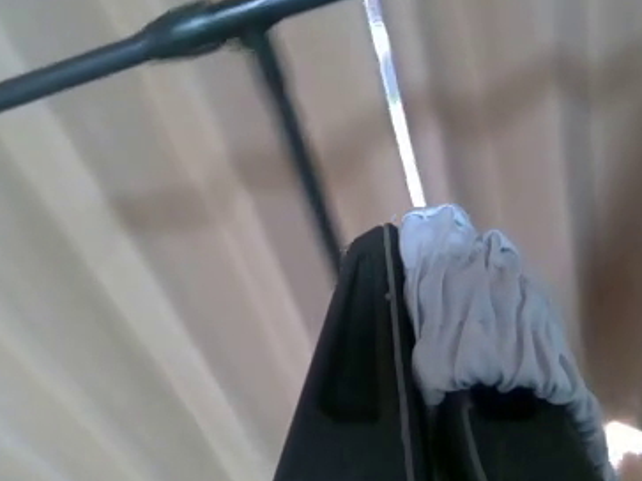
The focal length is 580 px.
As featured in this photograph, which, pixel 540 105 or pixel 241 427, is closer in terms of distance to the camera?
pixel 540 105

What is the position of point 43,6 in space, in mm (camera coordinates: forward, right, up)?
(592, -268, 228)

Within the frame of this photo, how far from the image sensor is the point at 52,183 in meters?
0.710

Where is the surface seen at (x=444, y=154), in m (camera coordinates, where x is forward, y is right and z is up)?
(0.693, 0.152, 0.103)

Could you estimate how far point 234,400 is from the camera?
936 mm

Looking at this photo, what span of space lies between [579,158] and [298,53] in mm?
369

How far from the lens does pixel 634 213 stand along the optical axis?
75.9 cm

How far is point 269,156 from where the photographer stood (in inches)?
27.50

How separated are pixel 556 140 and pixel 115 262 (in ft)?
1.914

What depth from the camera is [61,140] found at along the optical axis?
2.231 ft

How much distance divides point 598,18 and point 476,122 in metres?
0.167

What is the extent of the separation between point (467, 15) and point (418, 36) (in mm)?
56

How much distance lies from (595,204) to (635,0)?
26.1 centimetres

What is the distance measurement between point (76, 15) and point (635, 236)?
0.742m

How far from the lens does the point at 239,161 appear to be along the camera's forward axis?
0.698 meters

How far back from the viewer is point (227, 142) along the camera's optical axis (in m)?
0.685

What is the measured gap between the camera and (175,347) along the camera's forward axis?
0.865m

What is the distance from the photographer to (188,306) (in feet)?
2.700

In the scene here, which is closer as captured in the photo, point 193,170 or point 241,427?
point 193,170

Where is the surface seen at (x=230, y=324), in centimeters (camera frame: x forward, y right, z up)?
(84.7, -12.8, -12.4)
